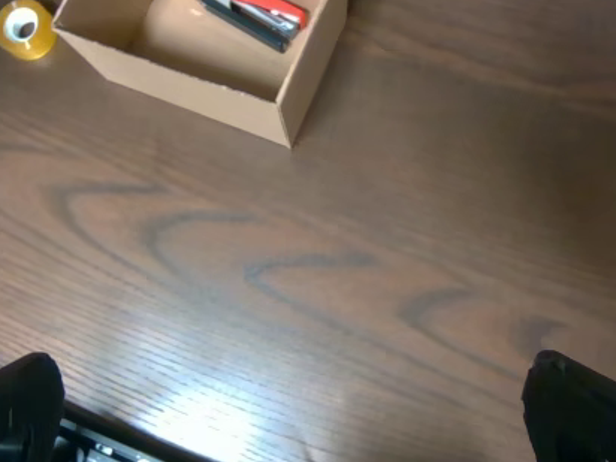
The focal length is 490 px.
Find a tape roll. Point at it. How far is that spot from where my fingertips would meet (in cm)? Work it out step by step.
Where the fingertips would meet: pixel (284, 389), depth ~ 9.5 cm
Tape roll: pixel (26, 35), depth ~ 47.6 cm
Ahead = object depth - fingertip depth = 47.6 - 9.5 = 38.1 cm
Right of the fingertips ~ -25.6 cm
Down from the fingertips ~ -20.9 cm
Distance = sqrt(ahead**2 + right**2 + down**2) = sqrt(38.1**2 + (-25.6)**2 + (-20.9)**2) = 50.4 cm
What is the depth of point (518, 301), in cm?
39.5
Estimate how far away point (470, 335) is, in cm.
39.4
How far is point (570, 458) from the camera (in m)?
0.079
